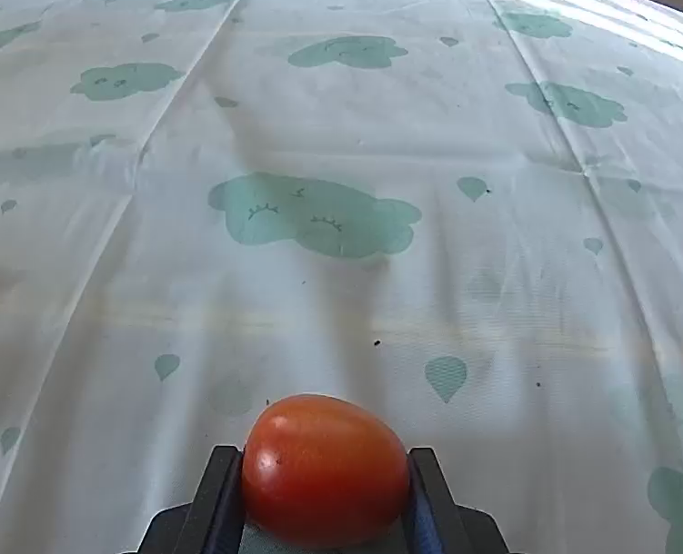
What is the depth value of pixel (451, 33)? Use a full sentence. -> The picture puts pixel (451, 33) at a depth of 32.0 centimetres.
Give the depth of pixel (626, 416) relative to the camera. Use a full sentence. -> The camera is separated from pixel (626, 416) by 13.9 centimetres.
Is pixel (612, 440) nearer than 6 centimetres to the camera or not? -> nope
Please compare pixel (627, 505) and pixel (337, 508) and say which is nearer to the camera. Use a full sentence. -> Between pixel (627, 505) and pixel (337, 508), the one more in the foreground is pixel (337, 508).
